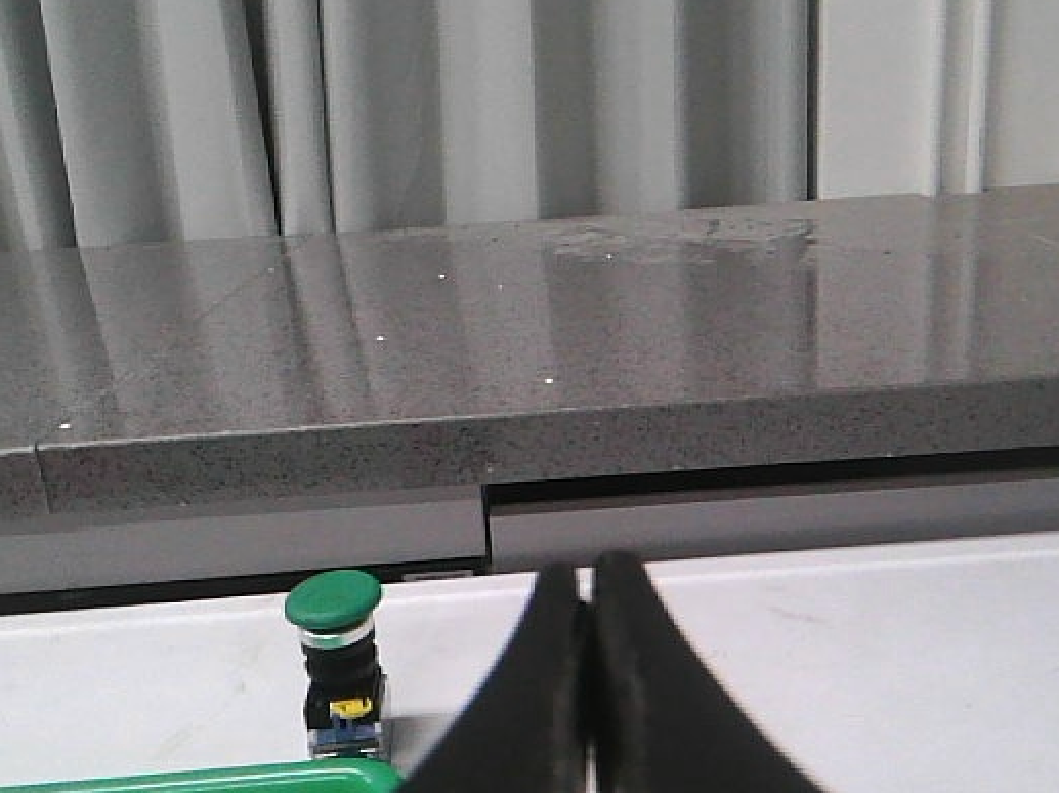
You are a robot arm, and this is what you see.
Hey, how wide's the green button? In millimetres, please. 36 mm or so.
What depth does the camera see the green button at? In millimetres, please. That's 399 mm.
